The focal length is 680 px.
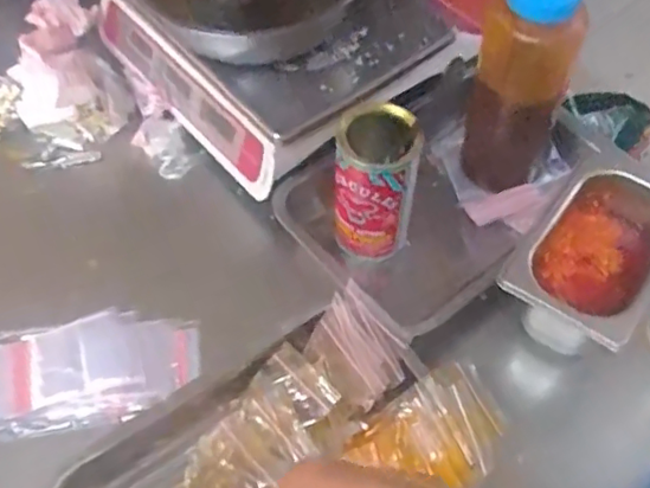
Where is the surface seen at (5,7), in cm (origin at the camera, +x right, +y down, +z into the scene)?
(-46.0, -34.1, 101.1)

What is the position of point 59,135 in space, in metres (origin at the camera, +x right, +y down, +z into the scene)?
(-0.291, -0.119, 0.767)

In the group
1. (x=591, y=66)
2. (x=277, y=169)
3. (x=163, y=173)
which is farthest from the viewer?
(x=591, y=66)

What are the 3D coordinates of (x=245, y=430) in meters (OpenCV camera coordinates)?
(-0.062, 0.147, 0.540)

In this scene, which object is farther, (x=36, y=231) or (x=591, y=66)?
(x=591, y=66)

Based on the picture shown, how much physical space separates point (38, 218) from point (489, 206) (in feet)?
1.592

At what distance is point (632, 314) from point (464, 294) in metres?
0.142

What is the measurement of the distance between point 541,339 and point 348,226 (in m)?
0.204

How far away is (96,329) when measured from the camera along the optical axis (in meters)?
0.627

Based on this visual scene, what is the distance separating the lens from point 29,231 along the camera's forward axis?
764 millimetres

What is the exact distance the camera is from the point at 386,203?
1.911ft

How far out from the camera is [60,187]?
75.6cm

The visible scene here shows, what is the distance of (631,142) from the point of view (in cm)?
106.8

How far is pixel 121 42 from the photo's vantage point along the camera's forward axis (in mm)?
797

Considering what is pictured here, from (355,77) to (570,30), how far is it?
0.212 m

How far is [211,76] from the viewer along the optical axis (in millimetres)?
674

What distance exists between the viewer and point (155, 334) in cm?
62.9

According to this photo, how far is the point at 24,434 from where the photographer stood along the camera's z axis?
0.591 m

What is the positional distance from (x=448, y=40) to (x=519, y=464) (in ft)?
1.401

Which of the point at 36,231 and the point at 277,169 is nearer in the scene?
the point at 277,169

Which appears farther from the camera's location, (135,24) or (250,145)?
(135,24)

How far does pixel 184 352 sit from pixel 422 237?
27.6cm

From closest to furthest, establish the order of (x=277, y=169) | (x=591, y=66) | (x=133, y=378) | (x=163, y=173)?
(x=133, y=378) < (x=277, y=169) < (x=163, y=173) < (x=591, y=66)
